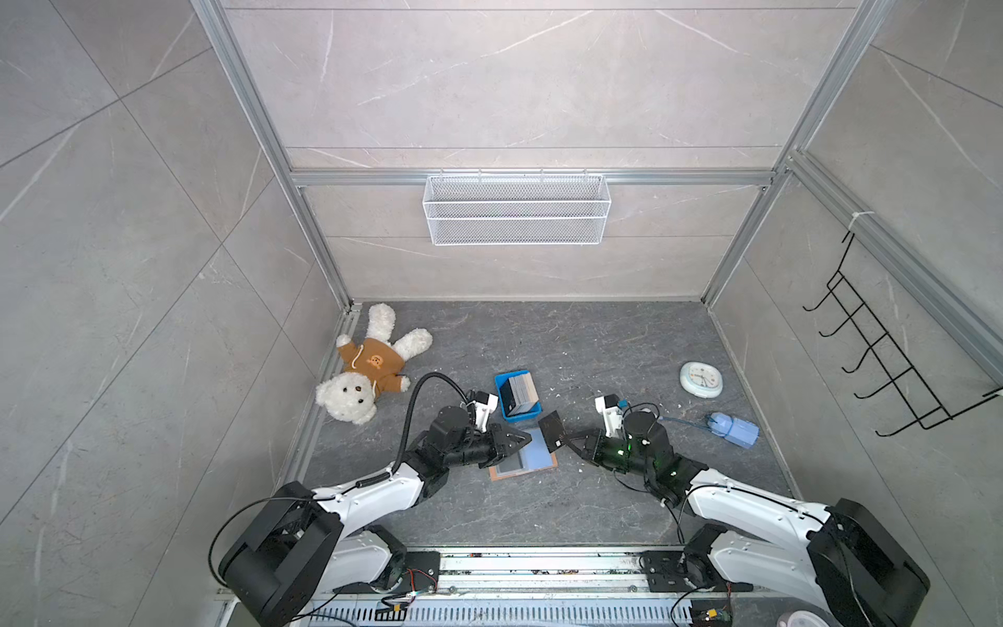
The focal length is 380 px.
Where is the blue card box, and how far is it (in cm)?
(517, 390), 96.4 cm
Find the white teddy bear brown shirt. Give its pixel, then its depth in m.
(374, 364), 0.978 m
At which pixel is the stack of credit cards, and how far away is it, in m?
(519, 393), 0.954 m
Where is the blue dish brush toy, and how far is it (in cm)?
(729, 428), 90.2 cm
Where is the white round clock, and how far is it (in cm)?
(700, 380), 101.1 cm
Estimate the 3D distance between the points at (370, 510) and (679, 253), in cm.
105.6
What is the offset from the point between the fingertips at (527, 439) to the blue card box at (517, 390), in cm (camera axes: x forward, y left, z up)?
16.1, 1.8, 8.1
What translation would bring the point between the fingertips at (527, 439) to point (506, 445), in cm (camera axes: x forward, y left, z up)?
-5.9, 4.3, 0.5
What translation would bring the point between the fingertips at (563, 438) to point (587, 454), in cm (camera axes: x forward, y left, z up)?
-9.6, -3.1, -0.3
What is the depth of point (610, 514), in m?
0.822
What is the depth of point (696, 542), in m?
0.679
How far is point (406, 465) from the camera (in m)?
0.625
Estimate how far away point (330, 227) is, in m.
1.067
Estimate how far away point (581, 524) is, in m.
0.811
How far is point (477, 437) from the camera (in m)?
0.735
